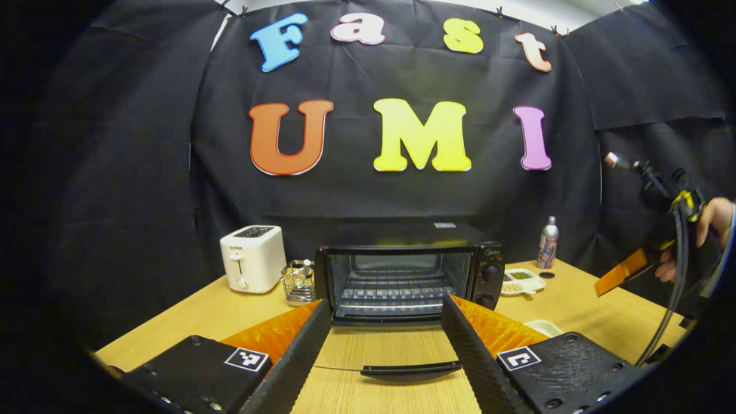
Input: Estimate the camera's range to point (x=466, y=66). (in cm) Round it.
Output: The depth of point (x=466, y=66) is 80 centimeters.
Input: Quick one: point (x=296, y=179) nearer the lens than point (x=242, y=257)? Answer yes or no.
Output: No
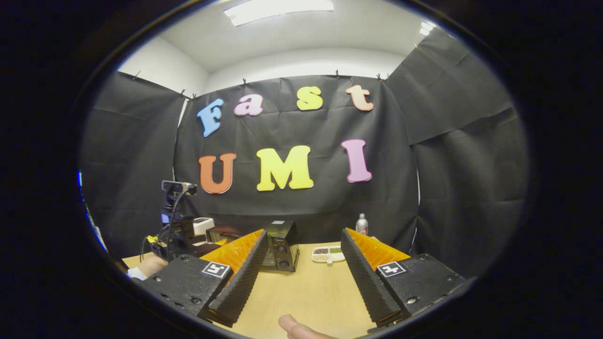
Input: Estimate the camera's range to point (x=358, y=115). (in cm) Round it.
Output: The depth of point (x=358, y=115) is 99 centimeters.
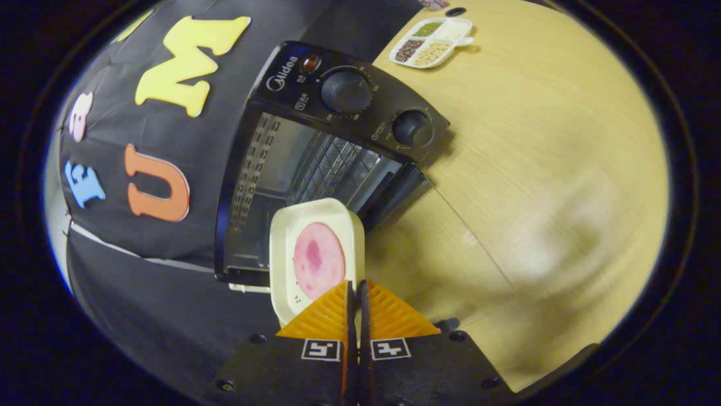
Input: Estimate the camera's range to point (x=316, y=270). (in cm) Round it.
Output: The depth of point (x=316, y=270) is 19 centimeters.
